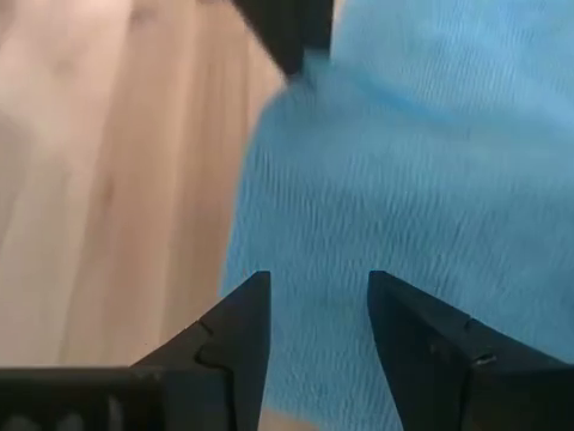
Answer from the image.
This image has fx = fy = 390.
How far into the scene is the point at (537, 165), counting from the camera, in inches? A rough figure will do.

Estimated at 6in.

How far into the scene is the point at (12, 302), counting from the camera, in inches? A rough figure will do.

Estimated at 7in.

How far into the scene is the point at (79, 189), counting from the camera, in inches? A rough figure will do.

Estimated at 7in.

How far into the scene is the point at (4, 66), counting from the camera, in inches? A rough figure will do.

Estimated at 9in.

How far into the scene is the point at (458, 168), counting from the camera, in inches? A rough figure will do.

Estimated at 6in.

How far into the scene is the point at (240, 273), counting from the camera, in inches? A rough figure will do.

Estimated at 6in.

